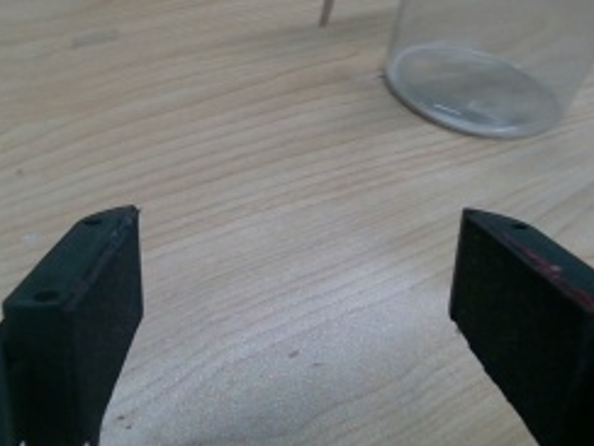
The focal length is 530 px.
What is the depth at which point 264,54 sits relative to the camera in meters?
0.242

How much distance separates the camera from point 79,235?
0.084 m

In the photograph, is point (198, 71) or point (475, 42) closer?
point (475, 42)

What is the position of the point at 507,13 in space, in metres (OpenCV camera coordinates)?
(0.071, -0.072, 0.186)

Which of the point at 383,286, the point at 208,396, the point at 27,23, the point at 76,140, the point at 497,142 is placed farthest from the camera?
the point at 27,23

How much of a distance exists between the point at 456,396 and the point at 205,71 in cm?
16.2

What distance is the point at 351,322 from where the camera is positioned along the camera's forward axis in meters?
0.150

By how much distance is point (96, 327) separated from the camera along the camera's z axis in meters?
0.073

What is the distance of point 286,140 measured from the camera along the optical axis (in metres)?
0.201

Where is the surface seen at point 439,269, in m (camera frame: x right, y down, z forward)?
(0.043, 0.014, 0.167)

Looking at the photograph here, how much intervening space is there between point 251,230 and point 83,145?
2.83 inches

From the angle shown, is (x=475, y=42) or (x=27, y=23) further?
(x=27, y=23)

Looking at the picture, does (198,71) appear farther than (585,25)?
Yes

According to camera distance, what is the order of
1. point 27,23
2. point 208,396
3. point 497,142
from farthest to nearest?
1. point 27,23
2. point 497,142
3. point 208,396

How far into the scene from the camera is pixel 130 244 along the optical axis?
3.52 inches

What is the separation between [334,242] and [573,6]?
4.51 inches

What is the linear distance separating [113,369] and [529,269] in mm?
65

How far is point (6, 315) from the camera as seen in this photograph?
0.209ft

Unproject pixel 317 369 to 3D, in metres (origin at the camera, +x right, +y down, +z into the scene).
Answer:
(0.005, 0.038, 0.138)

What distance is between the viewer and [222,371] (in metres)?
0.134

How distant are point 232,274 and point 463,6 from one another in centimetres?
12.4

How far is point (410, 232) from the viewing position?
0.176m
